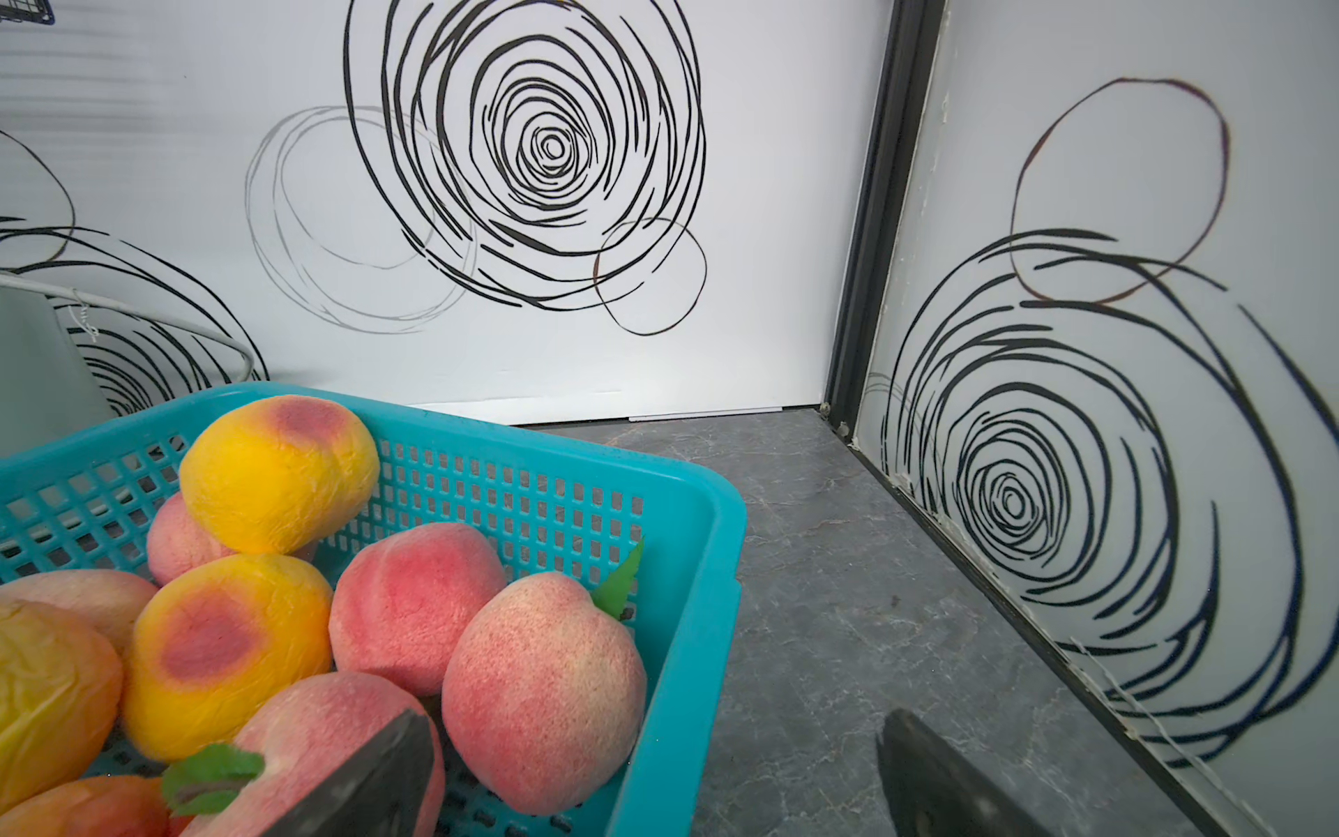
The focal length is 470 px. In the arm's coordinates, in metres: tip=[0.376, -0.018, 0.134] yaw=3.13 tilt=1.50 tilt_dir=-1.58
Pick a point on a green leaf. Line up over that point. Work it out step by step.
Green leaf: pixel (611, 594)
Going straight down, the gripper lands at: (663, 766)
Gap right in the picture: about -0.024 m
Gap up in the picture: about 0.087 m
Picture right, in the arm's axes = (cos(yaw), sin(yaw)) = (cos(3.13), sin(3.13)) = (-1.000, 0.012)
Picture up, in the arm's axes = (-sin(yaw), cos(yaw)) = (-0.012, -1.000)
Move = gap right * picture right + gap up * picture up = -0.024 * (-1.000, 0.012) + 0.087 * (-0.012, -1.000) = (0.023, -0.087) m
New position = tip + move = (0.376, -0.018) + (0.023, -0.087) = (0.399, -0.105) m
Length of the move = sqrt(0.023^2 + (-0.087)^2) = 0.090 m
Lined up before the move (within 0.02 m)? 0.090 >= 0.02, so no
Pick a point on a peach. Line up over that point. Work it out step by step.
Peach: pixel (546, 675)
Going straight down, the gripper lands at: (663, 766)
Gap right in the picture: about -0.042 m
Gap up in the picture: about 0.044 m
Picture right, in the arm's axes = (cos(yaw), sin(yaw)) = (cos(3.13), sin(3.13)) = (-1.000, 0.012)
Picture up, in the arm's axes = (-sin(yaw), cos(yaw)) = (-0.012, -1.000)
Move = gap right * picture right + gap up * picture up = -0.042 * (-1.000, 0.012) + 0.044 * (-0.012, -1.000) = (0.041, -0.045) m
New position = tip + move = (0.376, -0.018) + (0.041, -0.045) = (0.417, -0.063) m
Length of the move = sqrt(0.041^2 + (-0.045)^2) = 0.061 m
Lined up before the move (within 0.02 m)? 0.061 >= 0.02, so no
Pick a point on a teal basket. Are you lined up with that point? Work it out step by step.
Teal basket: pixel (565, 501)
Going straight down, the gripper lands at: (663, 766)
Gap right in the picture: about -0.051 m
Gap up in the picture: about 0.131 m
Picture right, in the arm's axes = (cos(yaw), sin(yaw)) = (cos(3.13), sin(3.13)) = (-1.000, 0.012)
Picture up, in the arm's axes = (-sin(yaw), cos(yaw)) = (-0.012, -1.000)
Move = gap right * picture right + gap up * picture up = -0.051 * (-1.000, 0.012) + 0.131 * (-0.012, -1.000) = (0.049, -0.132) m
New position = tip + move = (0.376, -0.018) + (0.049, -0.132) = (0.425, -0.150) m
Length of the move = sqrt(0.049^2 + (-0.132)^2) = 0.141 m
Lined up (within 0.02 m)? 0.141 >= 0.02, so no
